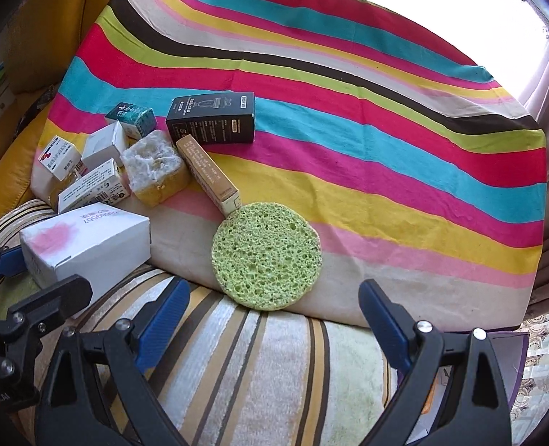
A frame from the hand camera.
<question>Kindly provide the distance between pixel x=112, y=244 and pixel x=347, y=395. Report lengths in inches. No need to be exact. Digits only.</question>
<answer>6</answer>
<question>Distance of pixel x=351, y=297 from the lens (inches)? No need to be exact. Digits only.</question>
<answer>6</answer>
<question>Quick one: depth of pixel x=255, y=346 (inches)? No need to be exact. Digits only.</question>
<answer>4</answer>
